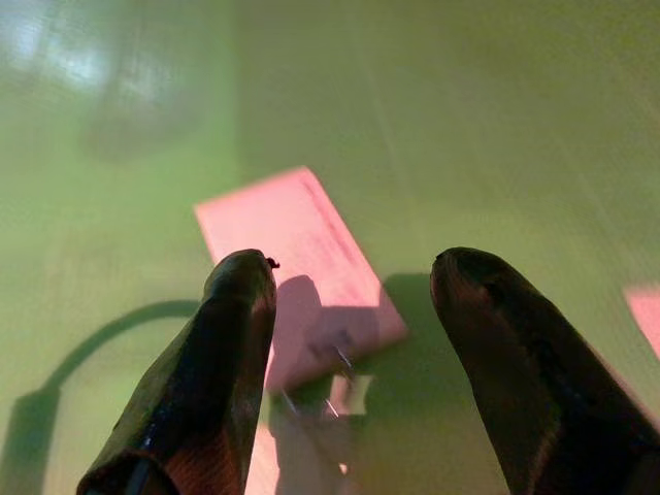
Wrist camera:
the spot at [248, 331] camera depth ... 73 millimeters
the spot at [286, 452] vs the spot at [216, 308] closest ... the spot at [216, 308]
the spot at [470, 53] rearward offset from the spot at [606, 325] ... 66 millimeters
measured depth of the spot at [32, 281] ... 144 millimeters
